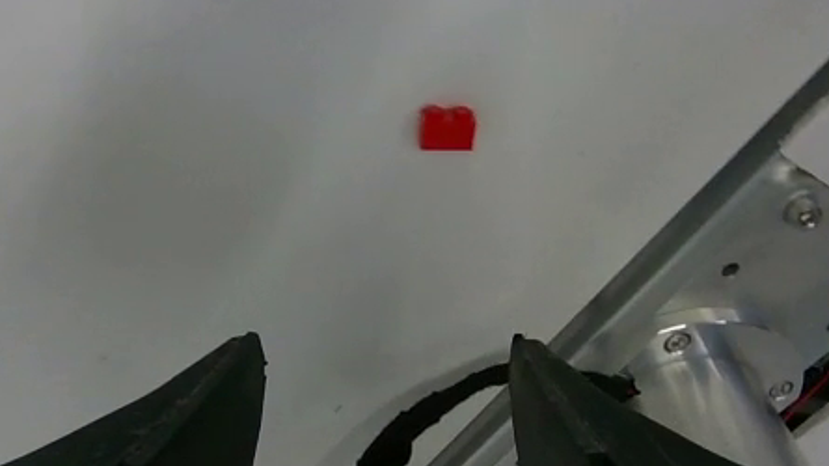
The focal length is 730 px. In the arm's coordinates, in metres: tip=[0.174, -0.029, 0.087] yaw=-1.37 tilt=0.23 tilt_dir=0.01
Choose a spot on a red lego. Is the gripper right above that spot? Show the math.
Red lego: pixel (448, 127)
Going straight down, the gripper lands at: (379, 148)
Offset right in the picture ≈ 0.020 m
Offset up in the picture ≈ 0.009 m
Picture right, in the arm's axes = (cos(yaw), sin(yaw)) = (cos(-1.37), sin(-1.37)) = (0.199, -0.980)
Picture up, in the arm's axes = (-sin(yaw), cos(yaw)) = (0.980, 0.199)
Move = offset right × picture right + offset up × picture up = 0.020 × (0.199, -0.980) + 0.009 × (0.980, 0.199) = (0.013, -0.018) m
Goal = tip + move = (0.174, -0.029) + (0.013, -0.018) = (0.187, -0.047) m
Length of the move = √(0.013² + (-0.018)²) = 0.022 m
Lined up (within 0.02 m)? 0.022 ≥ 0.02, so no
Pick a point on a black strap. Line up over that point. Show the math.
Black strap: pixel (382, 457)
Going straight down, the gripper lands at: (379, 148)
Offset right in the picture ≈ -0.002 m
Offset up in the picture ≈ -0.121 m
Picture right, in the arm's axes = (cos(yaw), sin(yaw)) = (cos(-1.37), sin(-1.37)) = (0.199, -0.980)
Picture up, in the arm's axes = (-sin(yaw), cos(yaw)) = (0.980, 0.199)
Move = offset right × picture right + offset up × picture up = -0.002 × (0.199, -0.980) + (-0.121) × (0.980, 0.199) = (-0.119, -0.022) m
Goal = tip + move = (0.174, -0.029) + (-0.119, -0.022) = (0.055, -0.051) m
Length of the move = √((-0.119)² + (-0.022)²) = 0.121 m
Lined up before moving (within 0.02 m)? 0.121 ≥ 0.02, so no
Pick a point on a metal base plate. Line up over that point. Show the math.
Metal base plate: pixel (785, 261)
Going straight down, the gripper lands at: (379, 148)
Offset right in the picture ≈ 0.133 m
Offset up in the picture ≈ -0.039 m
Picture right, in the arm's axes = (cos(yaw), sin(yaw)) = (cos(-1.37), sin(-1.37)) = (0.199, -0.980)
Picture up, in the arm's axes = (-sin(yaw), cos(yaw)) = (0.980, 0.199)
Move = offset right × picture right + offset up × picture up = 0.133 × (0.199, -0.980) + (-0.039) × (0.980, 0.199) = (-0.012, -0.138) m
Goal = tip + move = (0.174, -0.029) + (-0.012, -0.138) = (0.162, -0.167) m
Length of the move = √((-0.012)² + (-0.138)²) = 0.139 m
Lined up before moving (within 0.02 m)? 0.139 ≥ 0.02, so no
